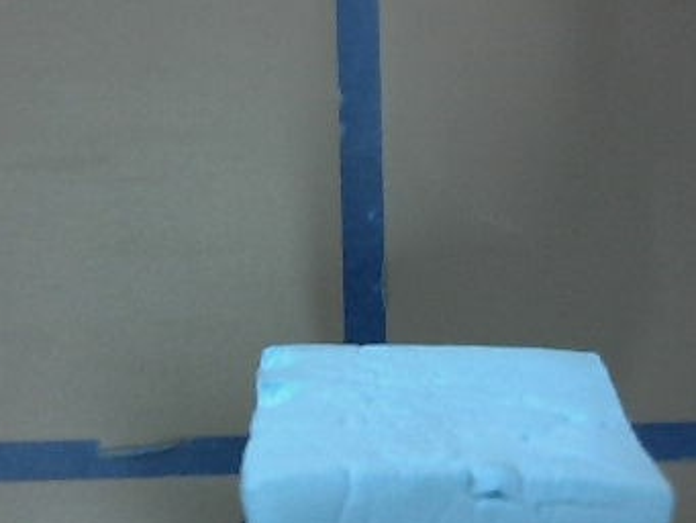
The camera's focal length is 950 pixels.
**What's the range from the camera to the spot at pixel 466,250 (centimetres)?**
The spot at pixel 466,250 sits about 22.4 centimetres away.

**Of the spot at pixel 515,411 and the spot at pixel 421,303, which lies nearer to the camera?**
I'd say the spot at pixel 515,411.

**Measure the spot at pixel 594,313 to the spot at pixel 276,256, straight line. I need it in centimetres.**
That's roughly 7.7 centimetres.

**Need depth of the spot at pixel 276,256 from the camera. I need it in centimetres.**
Depth: 22.5 centimetres.

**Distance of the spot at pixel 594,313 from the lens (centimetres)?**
Roughly 22.7 centimetres from the viewpoint.

